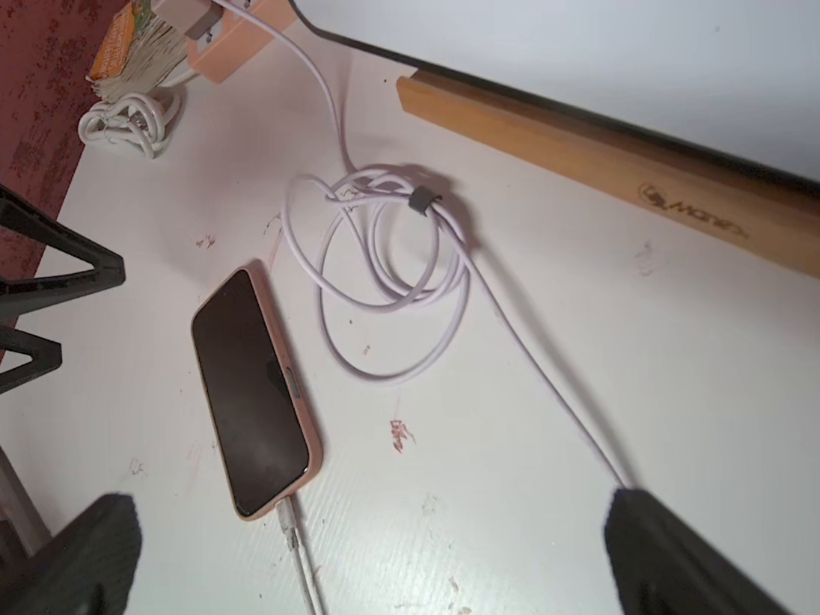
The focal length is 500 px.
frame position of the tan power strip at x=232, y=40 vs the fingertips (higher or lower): higher
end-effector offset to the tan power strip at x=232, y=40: 4.8 inches to the left, 1.3 inches up, 16.1 inches forward
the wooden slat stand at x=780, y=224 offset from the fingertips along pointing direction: 3.2 inches
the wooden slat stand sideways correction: 5.1 inches to the right
